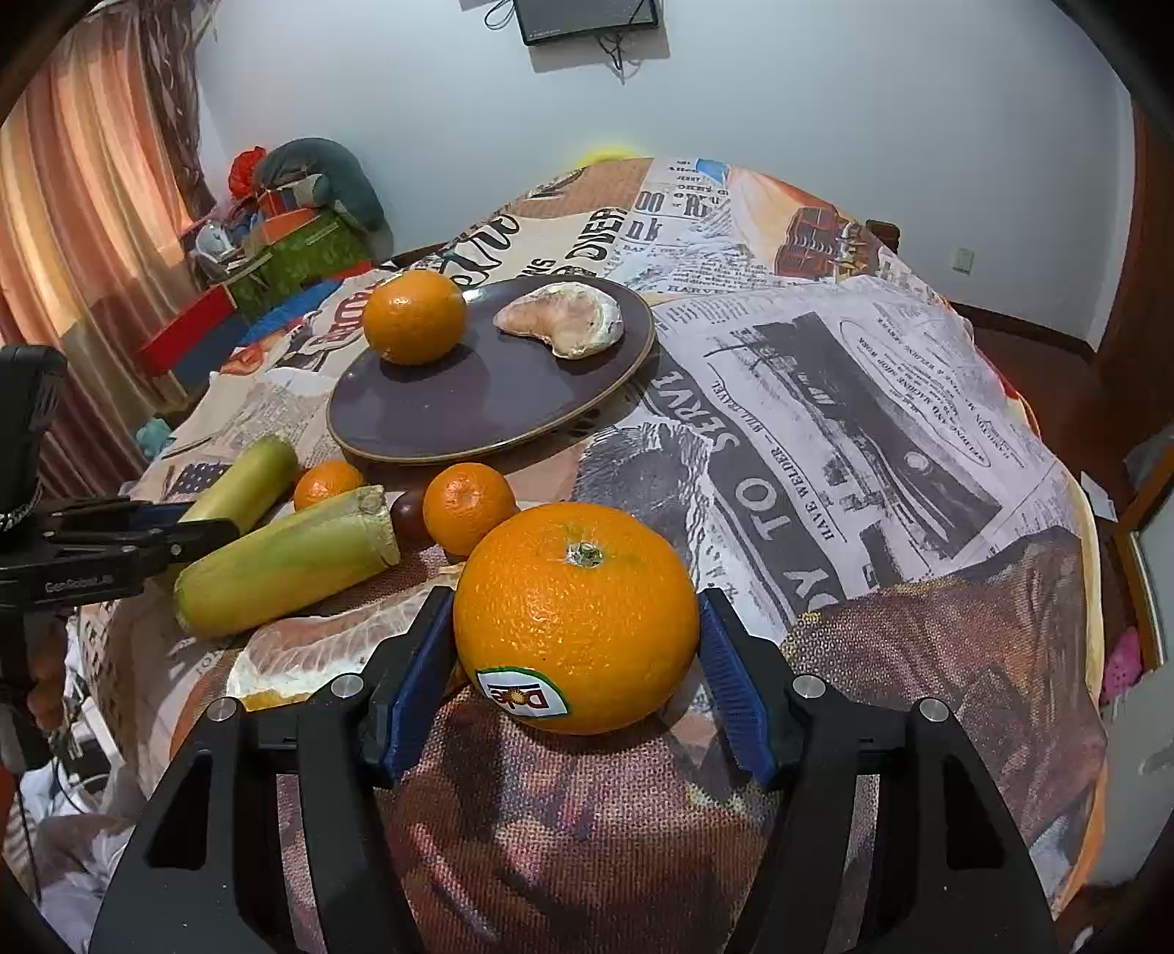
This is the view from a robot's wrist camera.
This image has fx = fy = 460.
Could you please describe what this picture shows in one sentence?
A gripper holds a piece of citrus fruit above a table with a newspaper-print cloth, where more fruit, green stalk-like pieces and a dark plate are laid out.
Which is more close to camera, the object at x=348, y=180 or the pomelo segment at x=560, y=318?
the pomelo segment
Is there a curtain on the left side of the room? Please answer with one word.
Yes
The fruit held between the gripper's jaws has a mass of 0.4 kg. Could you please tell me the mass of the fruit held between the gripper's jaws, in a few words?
0.4 kg
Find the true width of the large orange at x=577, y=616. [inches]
2.3 inches
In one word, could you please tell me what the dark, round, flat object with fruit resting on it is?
Plate
